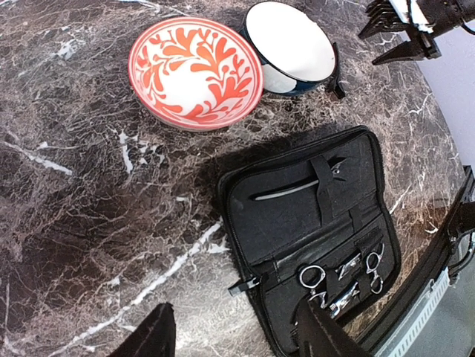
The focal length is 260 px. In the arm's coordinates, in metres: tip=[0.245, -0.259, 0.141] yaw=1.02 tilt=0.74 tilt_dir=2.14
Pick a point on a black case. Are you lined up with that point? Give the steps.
Black case: pixel (337, 219)
Where the gripper would land if it went straight down: (182, 273)
Error right in the image ~ 0.168 m
Error up in the image ~ 0.048 m
Image right, in the arm's axes = (cos(yaw), sin(yaw)) = (cos(1.02), sin(1.02)) = (0.523, 0.852)
Image up, in the arm's axes = (-sin(yaw), cos(yaw)) = (-0.852, 0.523)
Move = error right * image right + error up * image up = 0.168 * (0.523, 0.852) + 0.048 * (-0.852, 0.523) = (0.047, 0.168) m
Target = tip + move = (0.245, -0.259) + (0.047, 0.168) = (0.292, -0.091) m
Length of the move = sqrt(0.047**2 + 0.168**2) = 0.174 m
Lined up (within 0.02 m)? 0.174 >= 0.02, so no
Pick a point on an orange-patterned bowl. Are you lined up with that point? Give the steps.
Orange-patterned bowl: pixel (195, 72)
Where the gripper would land if it went straight down: (182, 273)
Error right in the image ~ 0.003 m
Error up in the image ~ 0.190 m
Image right, in the arm's axes = (cos(yaw), sin(yaw)) = (cos(1.02), sin(1.02)) = (0.523, 0.852)
Image up, in the arm's axes = (-sin(yaw), cos(yaw)) = (-0.852, 0.523)
Move = error right * image right + error up * image up = 0.003 * (0.523, 0.852) + 0.190 * (-0.852, 0.523) = (-0.160, 0.102) m
Target = tip + move = (0.245, -0.259) + (-0.160, 0.102) = (0.085, -0.157) m
Length of the move = sqrt((-0.160)**2 + 0.102**2) = 0.190 m
Lined up (within 0.02 m)? 0.190 >= 0.02, so no
